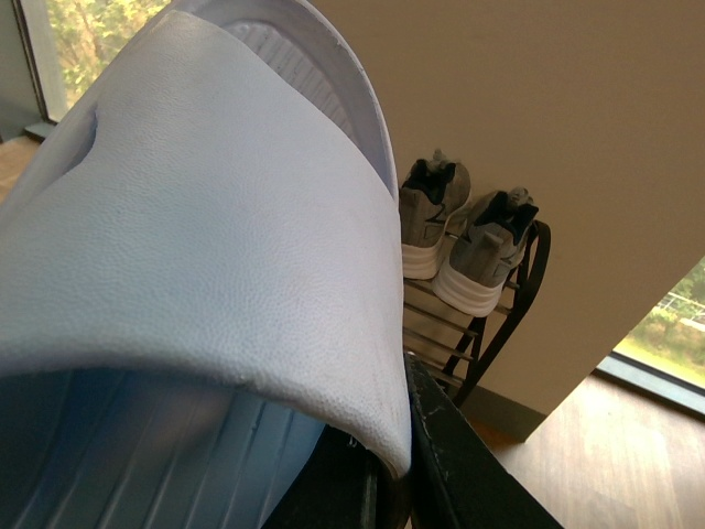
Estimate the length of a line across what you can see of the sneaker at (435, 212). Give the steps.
Real span ≈ 15.7 cm
Endpoints: (435, 152), (435, 274)
Apparent span = 274 - 152 = 122 px
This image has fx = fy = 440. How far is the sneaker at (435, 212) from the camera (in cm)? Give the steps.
Depth = focal length × real span / apparent span = 440 × 15.7 / 122 = 56.6 cm
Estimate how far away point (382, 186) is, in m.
0.12
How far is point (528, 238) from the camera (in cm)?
52.9
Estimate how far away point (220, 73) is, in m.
0.10
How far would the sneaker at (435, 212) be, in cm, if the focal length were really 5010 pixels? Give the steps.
Depth = focal length × real span / apparent span = 5010 × 15.7 / 122 = 644.7 cm
